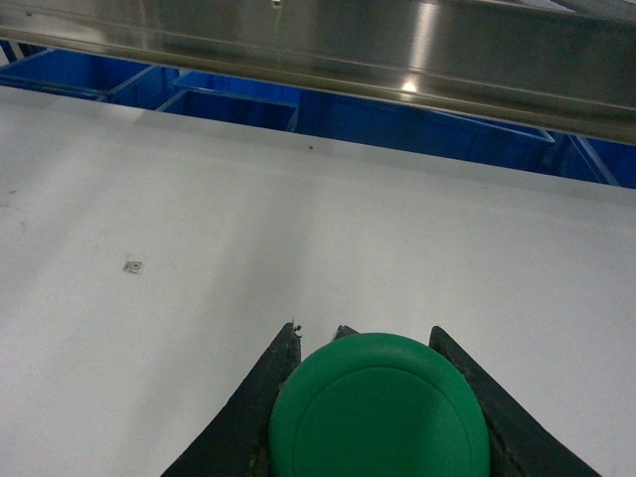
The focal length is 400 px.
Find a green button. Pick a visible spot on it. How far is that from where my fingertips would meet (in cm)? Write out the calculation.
Where the fingertips would meet: pixel (360, 336), depth ≈ 10.1 cm
Green button: pixel (380, 408), depth ≈ 6.6 cm
Forward = object depth - fingertip depth = 6.6 - 10.1 = -3.5 cm
Right of the fingertips ≈ 0.0 cm
Down from the fingertips ≈ 0.4 cm
Straight-line distance = √(forward² + right² + down²) = √((-3.5)² + 0.0² + 0.4²) = 3.5 cm
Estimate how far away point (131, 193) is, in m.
0.389
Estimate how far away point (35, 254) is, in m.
0.330
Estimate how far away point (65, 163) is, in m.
0.410
